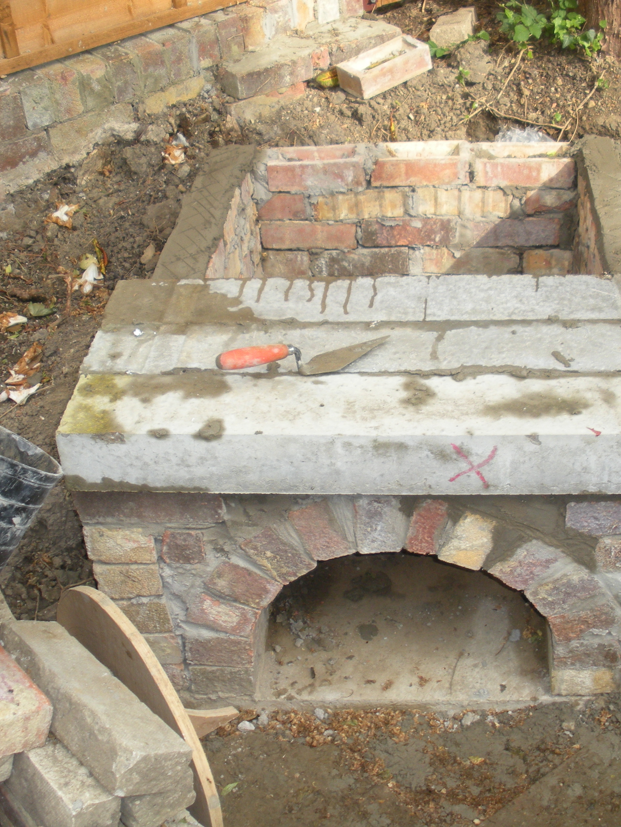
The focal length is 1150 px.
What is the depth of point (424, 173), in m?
2.524
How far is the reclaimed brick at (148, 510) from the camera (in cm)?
168.0
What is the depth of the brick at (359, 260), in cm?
269.0
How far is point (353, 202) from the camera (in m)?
2.627
